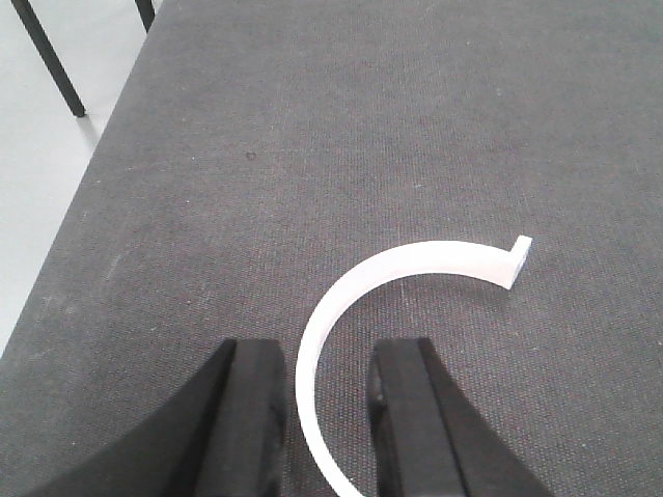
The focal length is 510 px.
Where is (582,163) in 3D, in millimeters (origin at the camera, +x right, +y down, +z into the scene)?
(179, -61, 374)

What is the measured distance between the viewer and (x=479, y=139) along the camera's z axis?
1.288ft

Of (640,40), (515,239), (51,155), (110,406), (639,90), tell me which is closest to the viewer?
(110,406)

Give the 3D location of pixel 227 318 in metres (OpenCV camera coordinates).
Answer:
(-0.064, 0.043, 0.318)

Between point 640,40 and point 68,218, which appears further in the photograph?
point 640,40

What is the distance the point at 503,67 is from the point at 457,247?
0.217 m

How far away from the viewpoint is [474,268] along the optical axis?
316 mm

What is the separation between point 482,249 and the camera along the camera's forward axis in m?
0.307

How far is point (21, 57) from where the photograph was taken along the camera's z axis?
184.3cm

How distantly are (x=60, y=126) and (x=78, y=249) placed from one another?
148.6cm

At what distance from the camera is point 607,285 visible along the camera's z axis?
314mm

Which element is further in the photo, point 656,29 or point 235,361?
point 656,29

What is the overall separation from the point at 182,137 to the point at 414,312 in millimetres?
240

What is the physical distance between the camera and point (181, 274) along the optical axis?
13.31 inches

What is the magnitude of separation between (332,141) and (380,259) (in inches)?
5.29

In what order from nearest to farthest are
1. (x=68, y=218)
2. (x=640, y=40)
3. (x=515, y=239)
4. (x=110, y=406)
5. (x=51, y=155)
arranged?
(x=110, y=406) < (x=515, y=239) < (x=68, y=218) < (x=640, y=40) < (x=51, y=155)

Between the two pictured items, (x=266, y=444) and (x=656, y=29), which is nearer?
(x=266, y=444)

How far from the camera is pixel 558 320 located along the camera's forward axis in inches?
11.90

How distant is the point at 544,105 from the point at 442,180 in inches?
4.65

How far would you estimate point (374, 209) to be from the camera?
1.178ft

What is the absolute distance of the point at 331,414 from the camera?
0.279m

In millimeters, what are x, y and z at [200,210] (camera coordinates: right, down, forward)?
(-95, -28, 369)

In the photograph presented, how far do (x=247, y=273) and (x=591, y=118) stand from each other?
288 mm
